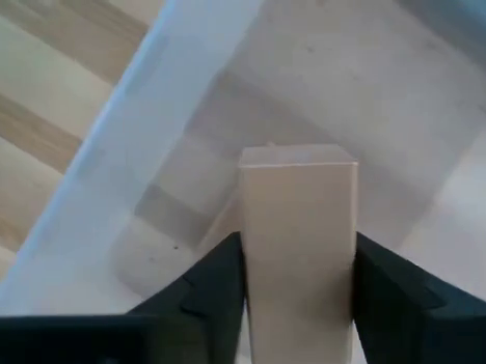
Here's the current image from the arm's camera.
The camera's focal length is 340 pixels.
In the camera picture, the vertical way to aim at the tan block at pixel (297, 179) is up.
